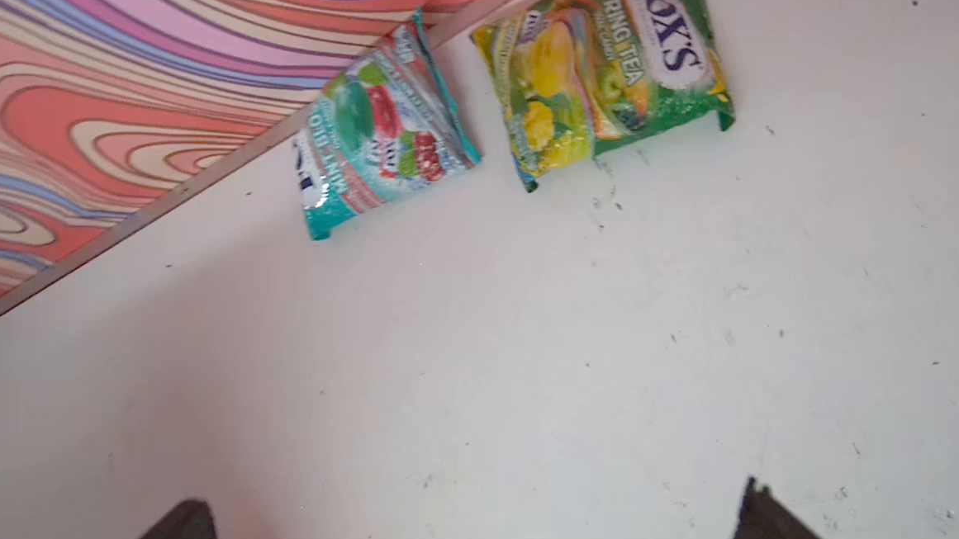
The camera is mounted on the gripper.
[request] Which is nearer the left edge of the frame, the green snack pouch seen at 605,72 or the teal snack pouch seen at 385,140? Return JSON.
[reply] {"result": "the teal snack pouch"}
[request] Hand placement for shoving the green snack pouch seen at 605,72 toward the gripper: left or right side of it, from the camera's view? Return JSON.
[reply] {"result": "right"}
